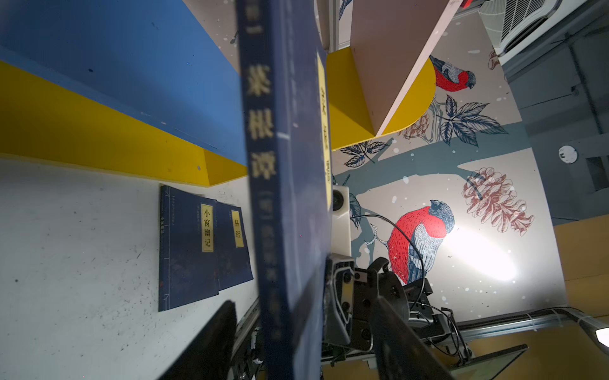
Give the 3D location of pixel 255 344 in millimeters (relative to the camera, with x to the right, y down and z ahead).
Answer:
(-112, 332, 499)

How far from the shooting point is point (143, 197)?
1.087 feet

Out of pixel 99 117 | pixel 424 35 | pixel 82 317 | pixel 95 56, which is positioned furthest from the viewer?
pixel 99 117

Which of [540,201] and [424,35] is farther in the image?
[540,201]

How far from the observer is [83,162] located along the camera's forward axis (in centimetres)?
24.8

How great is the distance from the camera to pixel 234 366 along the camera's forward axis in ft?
1.422

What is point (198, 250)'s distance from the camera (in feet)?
1.325

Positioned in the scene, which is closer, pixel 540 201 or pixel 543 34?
pixel 540 201

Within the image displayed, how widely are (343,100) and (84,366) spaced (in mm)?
523

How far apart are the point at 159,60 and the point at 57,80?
0.110 m

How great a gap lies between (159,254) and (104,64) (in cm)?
26.5

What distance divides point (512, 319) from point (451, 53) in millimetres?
865

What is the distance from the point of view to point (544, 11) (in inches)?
61.58

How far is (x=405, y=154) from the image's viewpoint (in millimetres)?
761

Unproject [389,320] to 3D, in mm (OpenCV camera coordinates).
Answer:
(31, 44, 79)

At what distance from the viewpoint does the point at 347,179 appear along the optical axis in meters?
0.798

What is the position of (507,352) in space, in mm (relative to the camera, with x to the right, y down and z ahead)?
(545, 408, 586)

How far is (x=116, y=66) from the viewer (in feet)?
0.547

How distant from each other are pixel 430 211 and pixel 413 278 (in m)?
0.231

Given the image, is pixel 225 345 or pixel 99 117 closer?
pixel 225 345

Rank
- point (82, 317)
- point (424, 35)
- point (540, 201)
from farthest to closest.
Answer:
point (540, 201) → point (82, 317) → point (424, 35)

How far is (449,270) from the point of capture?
747 mm

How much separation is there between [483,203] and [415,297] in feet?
1.676
